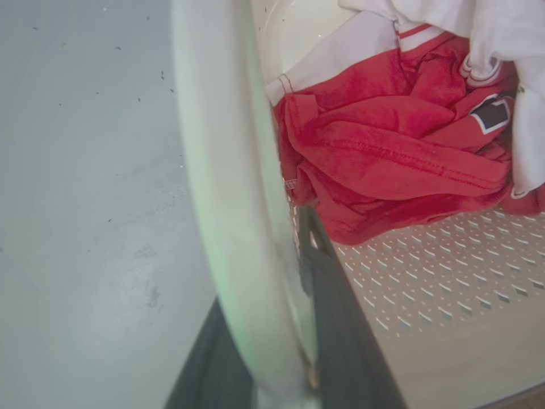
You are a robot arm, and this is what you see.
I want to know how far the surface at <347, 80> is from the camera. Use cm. 21.3 cm, roughly.
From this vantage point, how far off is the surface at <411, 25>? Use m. Its depth is about 0.196 m.
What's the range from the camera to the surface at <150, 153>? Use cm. Roughly 25.6 cm.
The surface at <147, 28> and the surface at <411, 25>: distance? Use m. Looks like 0.209 m.
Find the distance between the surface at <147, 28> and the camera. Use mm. Around 228 mm.
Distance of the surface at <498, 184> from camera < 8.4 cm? no
